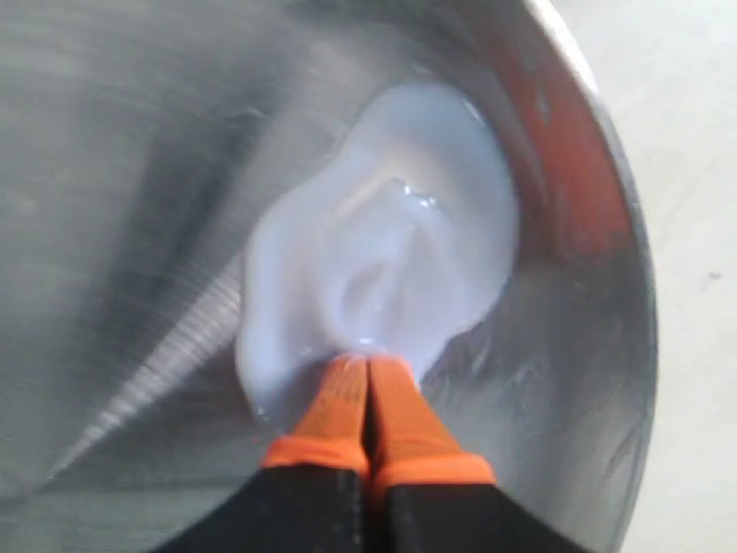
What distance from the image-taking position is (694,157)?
0.132m

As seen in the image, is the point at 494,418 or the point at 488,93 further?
the point at 494,418

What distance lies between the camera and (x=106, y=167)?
0.103m

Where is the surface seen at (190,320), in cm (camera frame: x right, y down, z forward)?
(-3.6, 1.4, 11.5)

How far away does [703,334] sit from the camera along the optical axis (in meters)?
0.147

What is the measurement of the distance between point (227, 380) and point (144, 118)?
2.18 inches

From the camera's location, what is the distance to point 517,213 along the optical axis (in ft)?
0.405

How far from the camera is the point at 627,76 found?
122 mm

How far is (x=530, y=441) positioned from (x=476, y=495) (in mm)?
72

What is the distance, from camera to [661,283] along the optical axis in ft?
0.457

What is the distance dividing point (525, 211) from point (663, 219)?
0.037m

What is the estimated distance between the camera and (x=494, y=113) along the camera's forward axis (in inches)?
4.55

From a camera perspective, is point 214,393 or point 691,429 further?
point 691,429

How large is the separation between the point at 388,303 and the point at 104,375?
2.31 inches

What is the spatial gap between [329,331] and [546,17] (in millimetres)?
77

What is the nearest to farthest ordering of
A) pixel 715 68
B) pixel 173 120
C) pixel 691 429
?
pixel 173 120, pixel 715 68, pixel 691 429

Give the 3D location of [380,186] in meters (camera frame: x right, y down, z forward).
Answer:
(0.003, -0.013, 0.115)

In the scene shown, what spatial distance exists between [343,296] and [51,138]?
6.1 cm

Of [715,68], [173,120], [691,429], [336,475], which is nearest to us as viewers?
[336,475]

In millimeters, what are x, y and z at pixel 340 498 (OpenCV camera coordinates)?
(-3, 30, 69)

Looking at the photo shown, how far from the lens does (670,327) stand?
144 millimetres

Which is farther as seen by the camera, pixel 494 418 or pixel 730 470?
pixel 730 470

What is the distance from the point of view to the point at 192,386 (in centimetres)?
11.9
